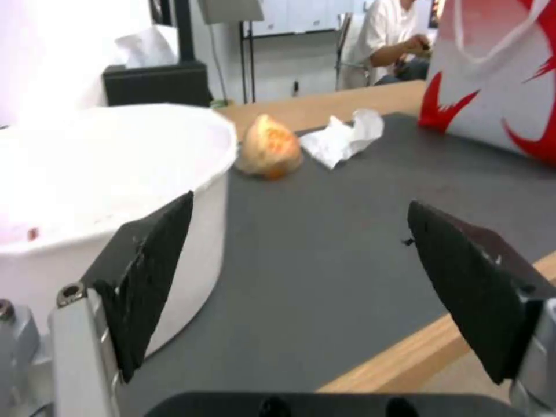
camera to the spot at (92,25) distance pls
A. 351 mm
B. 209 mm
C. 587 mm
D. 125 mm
C.
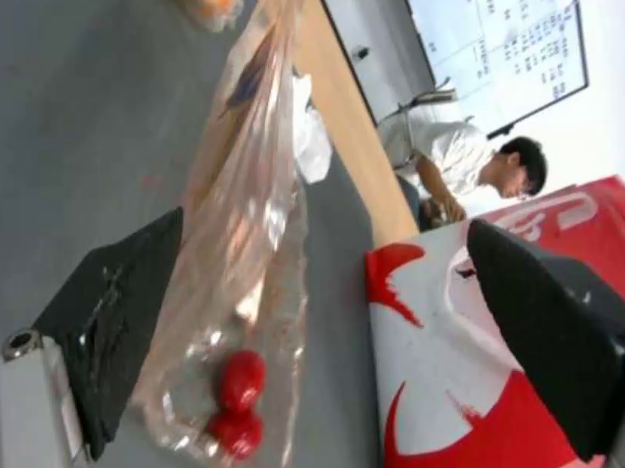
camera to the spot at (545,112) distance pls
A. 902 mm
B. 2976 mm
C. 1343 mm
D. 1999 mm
B.
